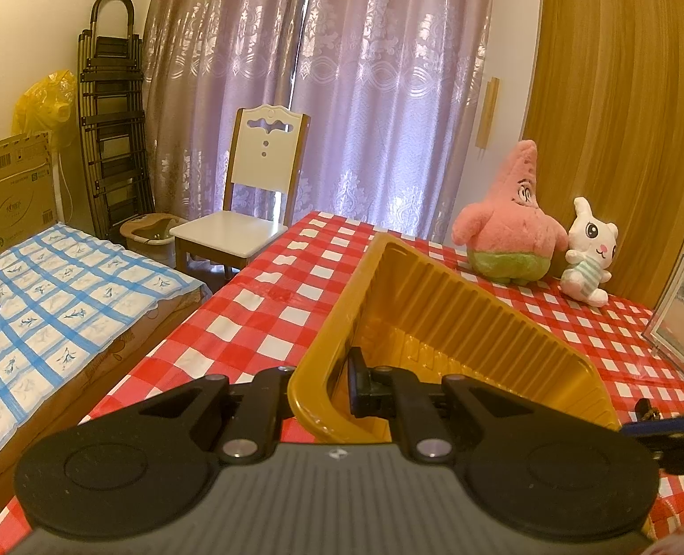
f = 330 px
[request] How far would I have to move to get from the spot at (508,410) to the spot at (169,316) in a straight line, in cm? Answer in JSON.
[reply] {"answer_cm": 86.9}
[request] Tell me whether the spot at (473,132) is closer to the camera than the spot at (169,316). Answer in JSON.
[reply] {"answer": false}
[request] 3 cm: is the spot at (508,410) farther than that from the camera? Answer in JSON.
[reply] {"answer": true}
